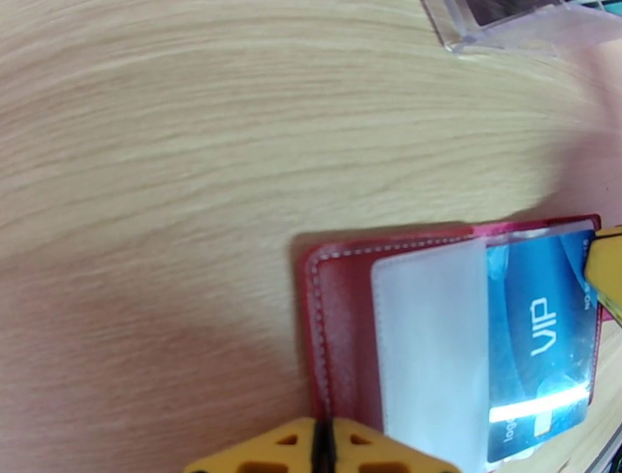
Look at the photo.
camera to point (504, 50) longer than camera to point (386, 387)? Yes.
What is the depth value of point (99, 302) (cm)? 7 cm.
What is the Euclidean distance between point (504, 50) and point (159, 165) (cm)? 14 cm.
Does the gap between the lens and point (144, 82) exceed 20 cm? No.
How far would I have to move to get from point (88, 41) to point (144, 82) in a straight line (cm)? 2 cm.
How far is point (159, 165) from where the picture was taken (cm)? 8 cm.
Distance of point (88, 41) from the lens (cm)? 7 cm.
